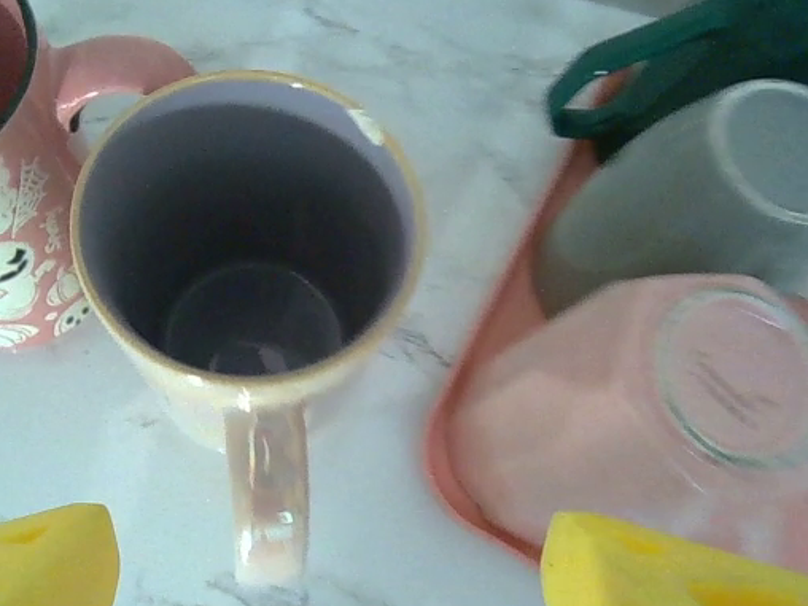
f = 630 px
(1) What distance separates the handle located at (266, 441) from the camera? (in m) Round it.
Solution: 0.15
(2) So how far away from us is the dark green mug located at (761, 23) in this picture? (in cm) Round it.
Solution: 22
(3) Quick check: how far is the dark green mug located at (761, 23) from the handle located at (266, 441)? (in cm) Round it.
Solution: 23
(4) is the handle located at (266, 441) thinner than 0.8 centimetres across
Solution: no
